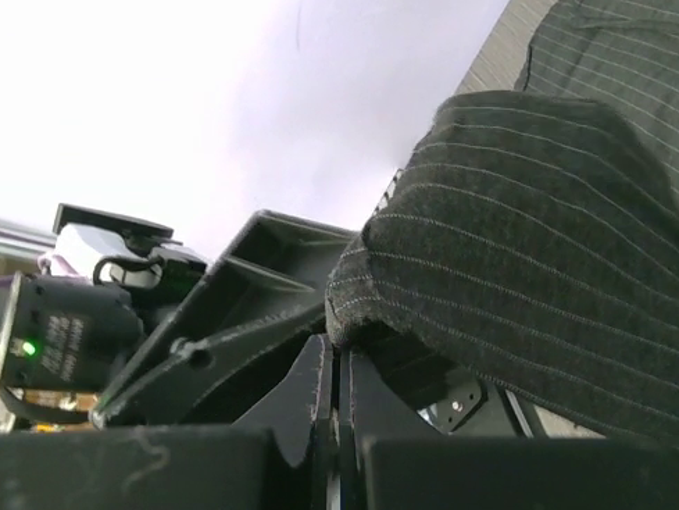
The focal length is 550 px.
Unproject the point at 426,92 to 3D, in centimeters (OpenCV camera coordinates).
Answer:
(11.9, -22.0, 74.5)

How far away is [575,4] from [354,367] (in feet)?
1.800

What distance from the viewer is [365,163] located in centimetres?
81.0

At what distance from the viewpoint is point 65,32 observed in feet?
2.087

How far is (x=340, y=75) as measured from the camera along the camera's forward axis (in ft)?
2.346

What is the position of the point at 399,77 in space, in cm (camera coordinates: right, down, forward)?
(7.9, -23.4, 72.6)

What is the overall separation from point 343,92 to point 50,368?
1.884 ft

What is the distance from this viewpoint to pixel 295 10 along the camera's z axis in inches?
25.78

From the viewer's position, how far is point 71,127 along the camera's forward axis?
71.3 cm

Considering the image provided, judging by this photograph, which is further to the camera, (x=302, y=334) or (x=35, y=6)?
(x=35, y=6)

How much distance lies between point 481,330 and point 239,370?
0.293 ft

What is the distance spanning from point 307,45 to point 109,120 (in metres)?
0.274

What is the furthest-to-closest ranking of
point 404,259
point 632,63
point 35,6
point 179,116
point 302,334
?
point 179,116 → point 35,6 → point 632,63 → point 302,334 → point 404,259

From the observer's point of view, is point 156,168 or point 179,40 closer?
point 179,40

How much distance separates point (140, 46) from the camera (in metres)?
0.658

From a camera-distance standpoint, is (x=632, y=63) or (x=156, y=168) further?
(x=156, y=168)

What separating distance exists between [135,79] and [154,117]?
53 mm

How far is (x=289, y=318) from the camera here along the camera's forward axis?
0.183 metres

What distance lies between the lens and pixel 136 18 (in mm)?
638

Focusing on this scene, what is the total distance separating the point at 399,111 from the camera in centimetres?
76.0

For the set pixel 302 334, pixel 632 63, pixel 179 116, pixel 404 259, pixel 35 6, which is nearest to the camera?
pixel 404 259

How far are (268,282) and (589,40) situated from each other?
44.9 cm

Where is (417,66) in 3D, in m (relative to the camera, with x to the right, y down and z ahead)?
(0.102, -0.246, 0.718)
